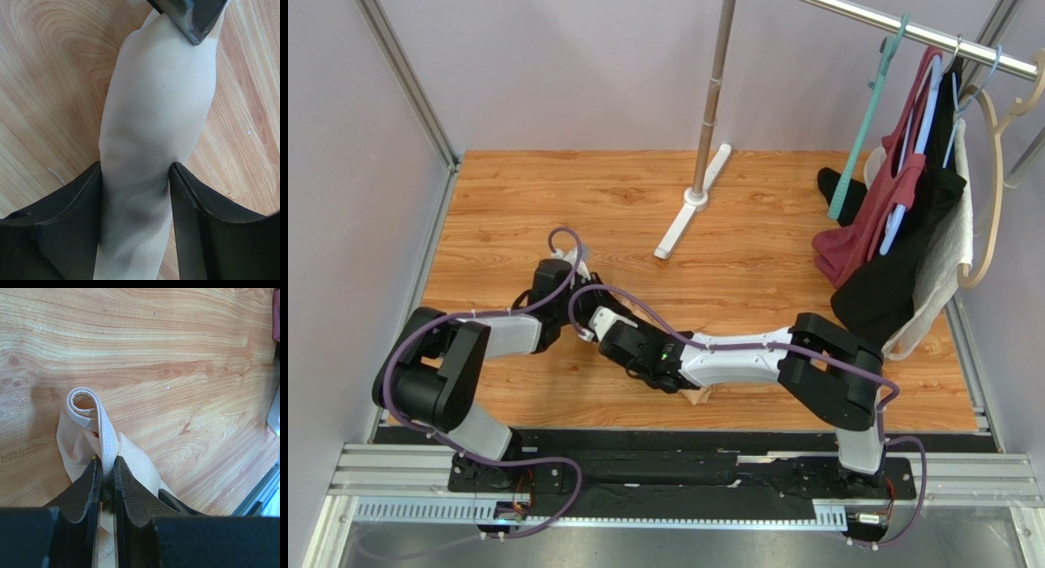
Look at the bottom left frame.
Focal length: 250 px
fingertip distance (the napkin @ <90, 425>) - 0.025 metres.
